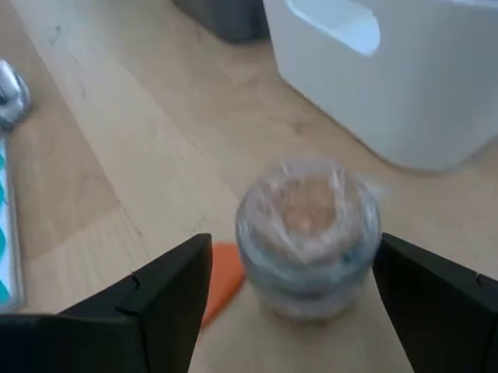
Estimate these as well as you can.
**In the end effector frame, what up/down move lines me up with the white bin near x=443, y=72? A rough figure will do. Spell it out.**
Up by two inches.

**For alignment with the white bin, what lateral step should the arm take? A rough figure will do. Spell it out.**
Right by two inches.

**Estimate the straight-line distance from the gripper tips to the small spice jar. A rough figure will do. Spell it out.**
One inch.

